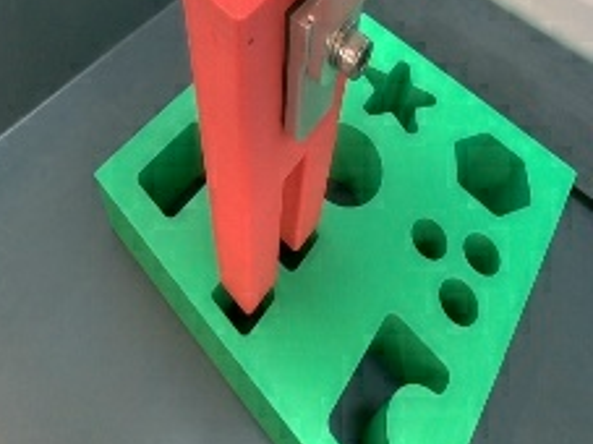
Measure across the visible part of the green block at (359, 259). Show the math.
Physical size ~ 24.4 cm
Edge pixels: (220, 367), (524, 133)
Apparent size = sqrt((524 - 220)**2 + (367 - 133)**2) = 384 px
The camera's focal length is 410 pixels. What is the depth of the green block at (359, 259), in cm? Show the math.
Distance = focal length * physical size / apparent size = 410 * 24.4 / 384 = 26.1 cm
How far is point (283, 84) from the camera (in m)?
0.13
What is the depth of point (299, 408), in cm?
20.0
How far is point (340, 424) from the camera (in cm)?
24.3
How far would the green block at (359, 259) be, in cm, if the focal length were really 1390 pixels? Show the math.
Distance = focal length * physical size / apparent size = 1390 * 24.4 / 384 = 88.3 cm
